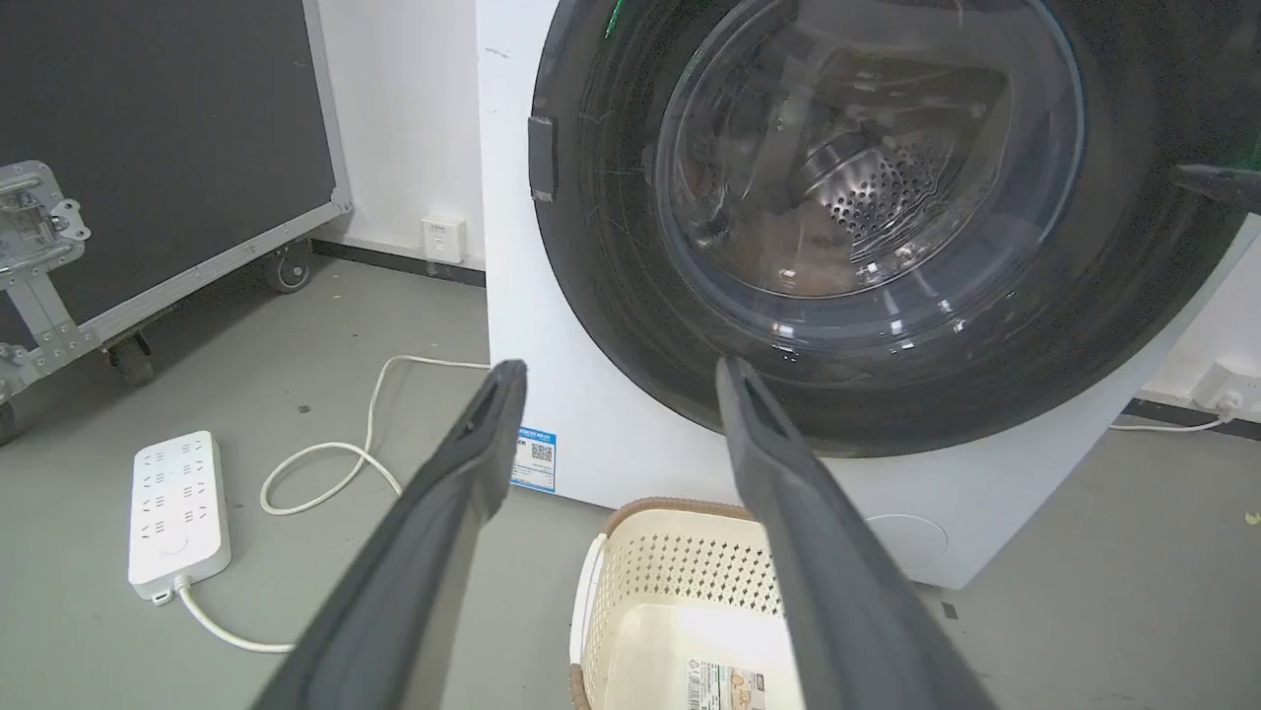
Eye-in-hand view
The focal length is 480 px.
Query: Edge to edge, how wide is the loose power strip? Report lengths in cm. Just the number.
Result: 11.1
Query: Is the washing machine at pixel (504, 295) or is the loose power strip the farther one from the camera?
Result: loose power strip
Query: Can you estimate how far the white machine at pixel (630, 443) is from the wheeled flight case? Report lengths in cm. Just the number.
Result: 84.6
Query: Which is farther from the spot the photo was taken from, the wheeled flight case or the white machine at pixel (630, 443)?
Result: wheeled flight case
